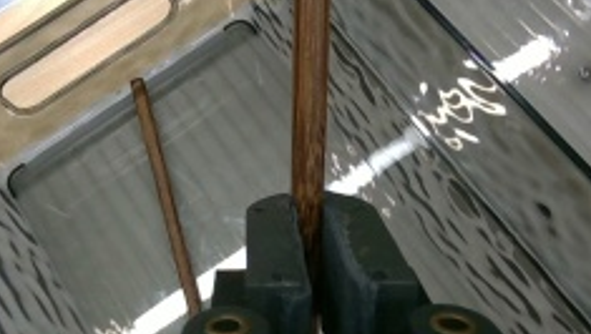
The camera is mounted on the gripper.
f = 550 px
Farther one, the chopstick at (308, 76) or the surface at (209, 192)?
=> The surface at (209, 192)
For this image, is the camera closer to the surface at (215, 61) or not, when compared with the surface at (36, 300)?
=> No
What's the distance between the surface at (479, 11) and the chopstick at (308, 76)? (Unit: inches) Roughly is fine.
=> Approx. 9 inches
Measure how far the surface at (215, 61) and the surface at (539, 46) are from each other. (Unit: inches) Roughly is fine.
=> Approx. 6 inches
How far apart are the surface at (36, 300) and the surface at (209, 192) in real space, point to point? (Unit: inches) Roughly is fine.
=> Approx. 4 inches
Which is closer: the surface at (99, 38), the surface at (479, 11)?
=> The surface at (99, 38)
